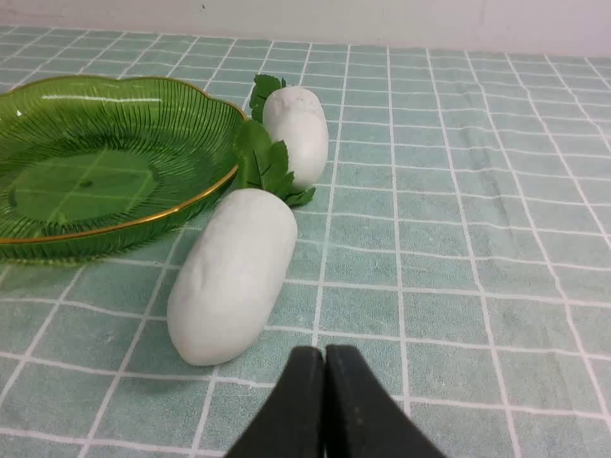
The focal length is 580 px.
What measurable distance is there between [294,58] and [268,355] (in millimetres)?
459

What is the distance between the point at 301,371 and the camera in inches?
3.97

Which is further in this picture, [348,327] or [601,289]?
[601,289]

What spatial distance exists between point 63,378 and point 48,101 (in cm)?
29.4

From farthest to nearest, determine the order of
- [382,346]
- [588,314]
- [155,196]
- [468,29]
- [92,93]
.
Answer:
1. [468,29]
2. [92,93]
3. [155,196]
4. [588,314]
5. [382,346]

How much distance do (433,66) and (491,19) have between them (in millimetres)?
99

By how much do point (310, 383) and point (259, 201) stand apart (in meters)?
0.24

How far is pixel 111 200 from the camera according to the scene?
41.7 cm

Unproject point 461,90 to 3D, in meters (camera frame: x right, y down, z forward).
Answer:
(0.165, -0.147, 0.614)

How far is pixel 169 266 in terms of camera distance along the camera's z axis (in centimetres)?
35.7

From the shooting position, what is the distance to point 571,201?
0.44 meters

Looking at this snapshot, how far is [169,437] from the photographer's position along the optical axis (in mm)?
263

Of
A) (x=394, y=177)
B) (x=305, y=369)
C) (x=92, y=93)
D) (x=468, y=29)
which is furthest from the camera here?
(x=468, y=29)

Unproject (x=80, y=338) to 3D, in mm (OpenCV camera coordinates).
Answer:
(-120, 59, 308)

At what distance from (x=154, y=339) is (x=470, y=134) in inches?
13.77

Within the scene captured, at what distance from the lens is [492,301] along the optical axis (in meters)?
0.34

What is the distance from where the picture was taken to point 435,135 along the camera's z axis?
52.5cm

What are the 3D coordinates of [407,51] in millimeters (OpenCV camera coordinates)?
(125, -217, 711)

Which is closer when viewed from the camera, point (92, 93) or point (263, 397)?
point (263, 397)

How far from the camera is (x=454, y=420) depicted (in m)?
0.27

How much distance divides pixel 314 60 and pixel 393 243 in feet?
1.17

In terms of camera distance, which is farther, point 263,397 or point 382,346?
point 382,346

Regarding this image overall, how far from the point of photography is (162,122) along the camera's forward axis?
0.49 m
